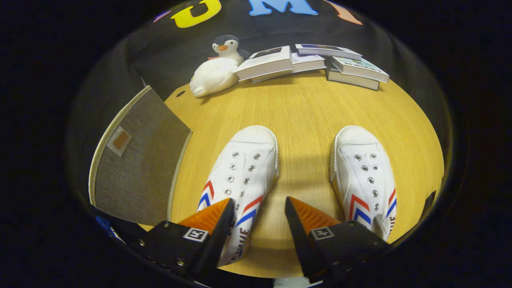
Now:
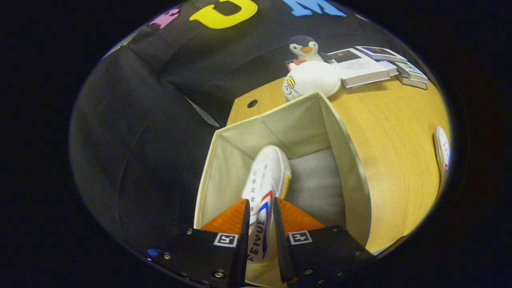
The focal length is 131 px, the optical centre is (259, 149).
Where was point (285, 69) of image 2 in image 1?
hidden
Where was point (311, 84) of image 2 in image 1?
[201, 78]
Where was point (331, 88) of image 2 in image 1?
[218, 82]
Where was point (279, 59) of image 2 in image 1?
hidden
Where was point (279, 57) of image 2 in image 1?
hidden
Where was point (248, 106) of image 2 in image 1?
[177, 95]
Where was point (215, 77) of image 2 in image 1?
[167, 67]
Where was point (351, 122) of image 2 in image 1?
[219, 112]
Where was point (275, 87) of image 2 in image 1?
hidden
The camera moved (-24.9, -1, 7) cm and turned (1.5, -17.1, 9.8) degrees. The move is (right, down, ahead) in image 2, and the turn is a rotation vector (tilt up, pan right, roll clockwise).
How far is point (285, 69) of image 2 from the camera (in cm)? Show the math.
Same point in image 1: hidden, so can't triangulate
Depth by eye ≈ 56.8 cm
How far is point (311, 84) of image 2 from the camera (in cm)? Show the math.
Same point in image 1: (201, 78)
Lens distortion: too large to triangulate
Depth by eye ≈ 29.1 cm
